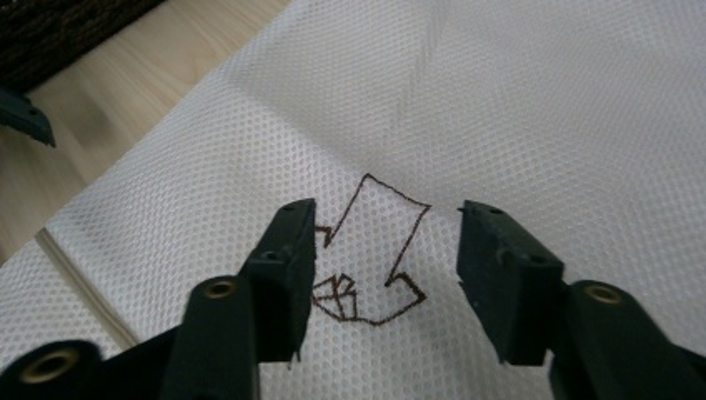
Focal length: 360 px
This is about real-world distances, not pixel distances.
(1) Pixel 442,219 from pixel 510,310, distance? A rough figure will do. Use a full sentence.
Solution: The estimated distance from pixel 510,310 to pixel 442,219 is 0.08 m.
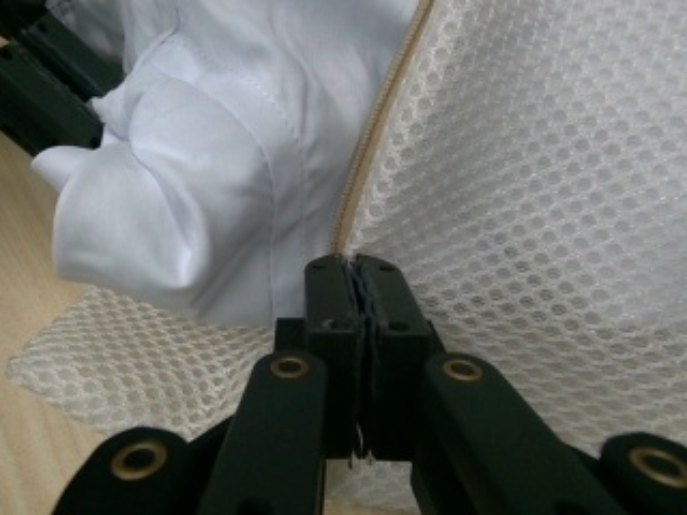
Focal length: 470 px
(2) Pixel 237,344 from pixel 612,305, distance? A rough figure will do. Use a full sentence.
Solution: The estimated distance from pixel 612,305 to pixel 237,344 is 0.10 m.
